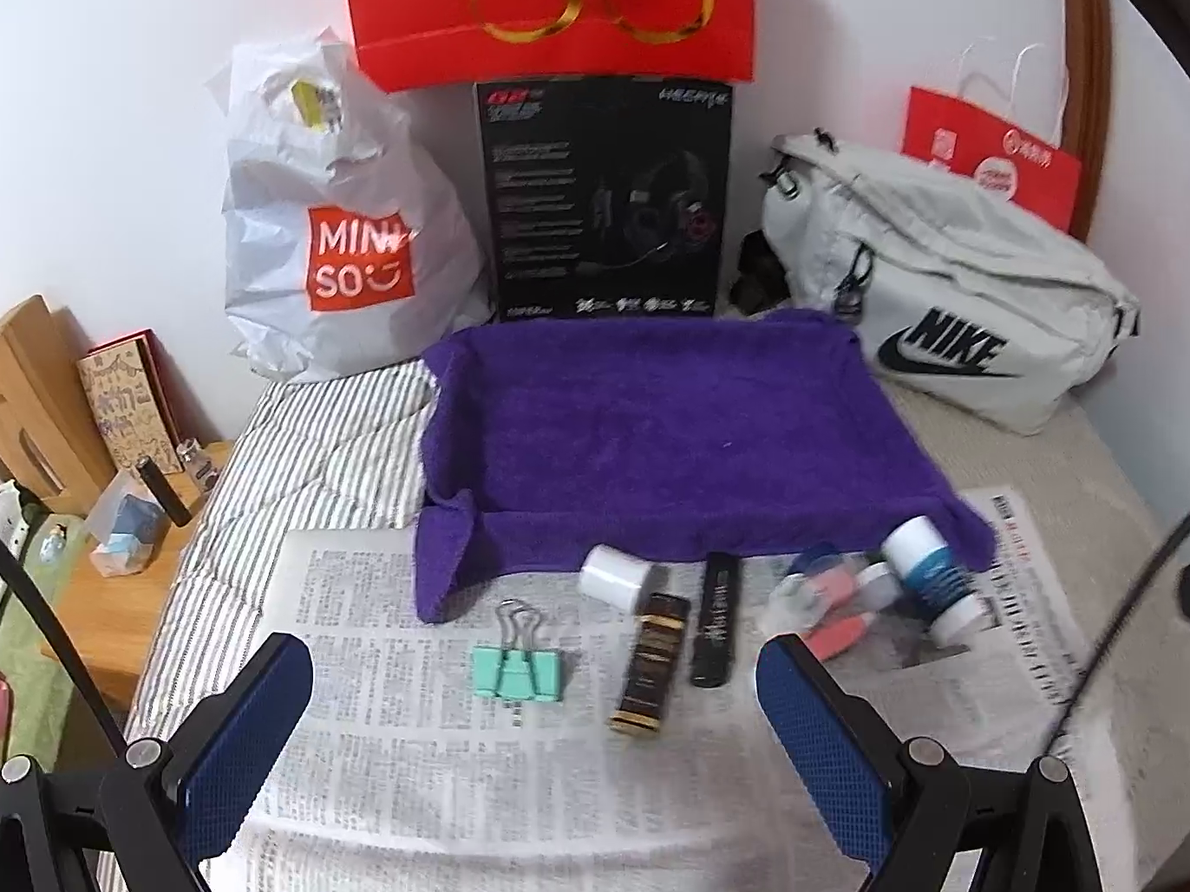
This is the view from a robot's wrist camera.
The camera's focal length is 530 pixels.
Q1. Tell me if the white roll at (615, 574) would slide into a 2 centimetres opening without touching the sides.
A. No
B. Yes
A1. A. No

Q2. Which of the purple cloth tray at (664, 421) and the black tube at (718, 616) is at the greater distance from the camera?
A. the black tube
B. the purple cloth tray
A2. B. the purple cloth tray

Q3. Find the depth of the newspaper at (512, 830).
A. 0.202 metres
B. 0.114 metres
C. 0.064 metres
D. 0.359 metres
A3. A. 0.202 metres

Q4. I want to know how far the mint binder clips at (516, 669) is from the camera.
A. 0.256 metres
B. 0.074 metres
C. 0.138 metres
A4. A. 0.256 metres

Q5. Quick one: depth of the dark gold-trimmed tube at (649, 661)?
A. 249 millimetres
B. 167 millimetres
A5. A. 249 millimetres

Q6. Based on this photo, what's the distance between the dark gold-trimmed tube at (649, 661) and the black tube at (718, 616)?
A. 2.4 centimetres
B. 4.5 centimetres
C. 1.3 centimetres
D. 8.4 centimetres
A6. B. 4.5 centimetres

